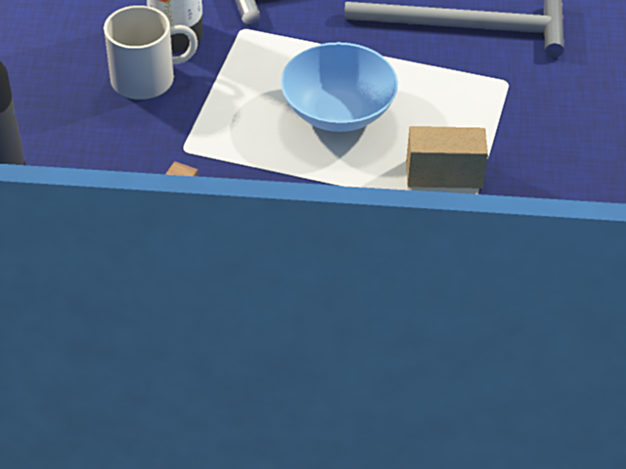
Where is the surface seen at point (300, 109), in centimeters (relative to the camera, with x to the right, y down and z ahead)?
(-1.6, -16.4, 186.6)

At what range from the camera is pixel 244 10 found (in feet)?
6.71

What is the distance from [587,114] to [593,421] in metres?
0.64

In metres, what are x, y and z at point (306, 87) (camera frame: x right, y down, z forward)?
(-0.009, -0.202, 1.952)

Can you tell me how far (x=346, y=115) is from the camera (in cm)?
193.0

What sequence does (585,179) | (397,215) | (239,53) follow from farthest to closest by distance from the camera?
(239,53) > (585,179) > (397,215)

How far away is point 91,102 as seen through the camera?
76.71 inches

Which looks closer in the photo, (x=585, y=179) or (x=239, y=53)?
(x=585, y=179)

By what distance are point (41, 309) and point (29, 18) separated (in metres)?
0.82

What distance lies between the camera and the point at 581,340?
1329mm

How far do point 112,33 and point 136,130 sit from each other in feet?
0.47

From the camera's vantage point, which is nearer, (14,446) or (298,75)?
(14,446)

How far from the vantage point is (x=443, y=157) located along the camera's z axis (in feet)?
5.93

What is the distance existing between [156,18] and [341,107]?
28.1 cm

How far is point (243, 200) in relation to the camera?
1.22m

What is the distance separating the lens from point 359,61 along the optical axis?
1.96 metres

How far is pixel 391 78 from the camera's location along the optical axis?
192.2 centimetres
